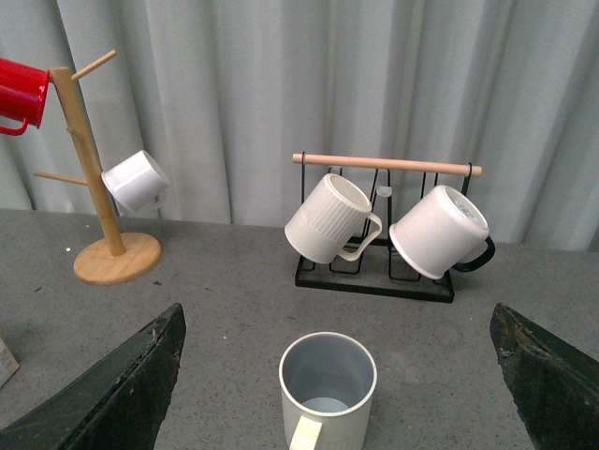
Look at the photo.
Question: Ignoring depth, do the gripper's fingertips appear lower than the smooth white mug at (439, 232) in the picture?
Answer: Yes.

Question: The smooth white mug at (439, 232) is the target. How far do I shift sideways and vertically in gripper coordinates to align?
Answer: 156 mm right, 153 mm down.

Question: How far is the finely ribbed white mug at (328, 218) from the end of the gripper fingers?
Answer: 371 mm.

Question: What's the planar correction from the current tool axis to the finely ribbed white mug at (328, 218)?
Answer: 26 mm right, 153 mm down.

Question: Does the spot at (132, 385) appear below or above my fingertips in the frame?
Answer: Below.

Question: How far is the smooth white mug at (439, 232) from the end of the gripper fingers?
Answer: 375 mm.

